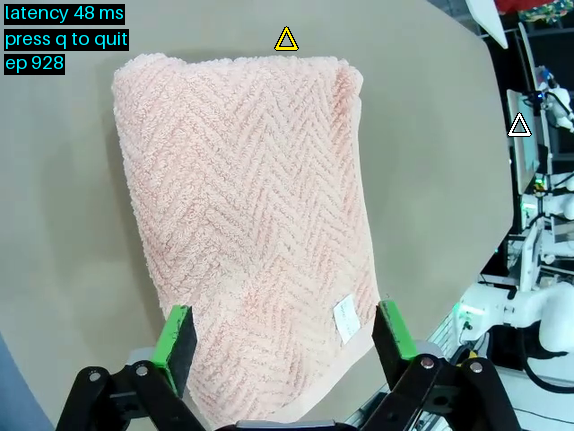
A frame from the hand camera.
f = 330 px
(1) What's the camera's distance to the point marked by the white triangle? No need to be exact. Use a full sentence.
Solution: The camera is separated from the point marked by the white triangle by 1.51 meters.
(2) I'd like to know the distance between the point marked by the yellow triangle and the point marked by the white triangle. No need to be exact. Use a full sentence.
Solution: From the point marked by the yellow triangle to the point marked by the white triangle it is 1.88 meters.
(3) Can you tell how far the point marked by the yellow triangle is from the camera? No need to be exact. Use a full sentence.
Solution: The point marked by the yellow triangle lies at roughly 0.28 meters from the camera.
